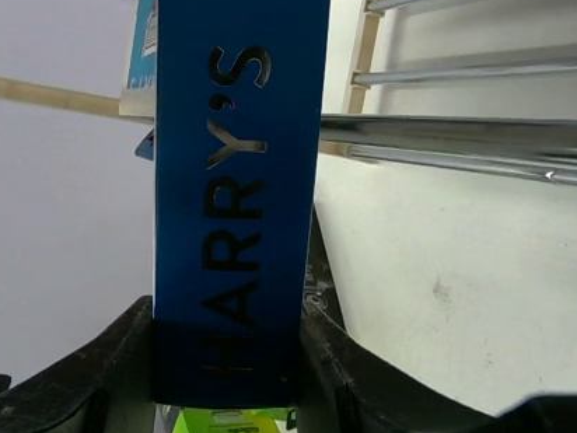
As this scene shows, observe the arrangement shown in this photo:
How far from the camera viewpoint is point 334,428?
7.7 cm

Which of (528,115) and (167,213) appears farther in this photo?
(528,115)

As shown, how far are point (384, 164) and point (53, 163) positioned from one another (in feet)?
1.600

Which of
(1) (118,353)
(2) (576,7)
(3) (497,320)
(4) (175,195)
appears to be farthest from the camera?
(3) (497,320)

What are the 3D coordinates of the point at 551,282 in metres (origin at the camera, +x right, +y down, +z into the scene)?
(0.148, 0.038, 0.329)

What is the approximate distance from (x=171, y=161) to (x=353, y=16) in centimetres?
45.0

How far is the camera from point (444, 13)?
419 mm

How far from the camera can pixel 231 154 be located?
113 millimetres

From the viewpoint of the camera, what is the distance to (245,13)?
106 mm

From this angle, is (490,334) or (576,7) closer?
(576,7)

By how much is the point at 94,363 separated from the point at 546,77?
1.083ft

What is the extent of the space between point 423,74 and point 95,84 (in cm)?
49.7

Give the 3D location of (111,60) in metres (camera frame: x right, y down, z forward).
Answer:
(-0.249, -0.218, 0.753)

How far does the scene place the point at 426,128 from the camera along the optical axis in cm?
16.5

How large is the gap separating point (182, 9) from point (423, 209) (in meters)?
0.338

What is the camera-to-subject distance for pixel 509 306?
0.350 meters

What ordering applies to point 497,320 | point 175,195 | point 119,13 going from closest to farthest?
point 175,195
point 497,320
point 119,13

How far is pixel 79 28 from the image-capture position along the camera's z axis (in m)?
0.724

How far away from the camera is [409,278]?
42.6 centimetres

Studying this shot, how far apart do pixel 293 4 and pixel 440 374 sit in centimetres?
33.7

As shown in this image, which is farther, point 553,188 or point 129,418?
point 553,188

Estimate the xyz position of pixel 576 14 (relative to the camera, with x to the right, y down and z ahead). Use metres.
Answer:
(0.160, -0.113, 0.327)

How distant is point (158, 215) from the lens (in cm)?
11.5
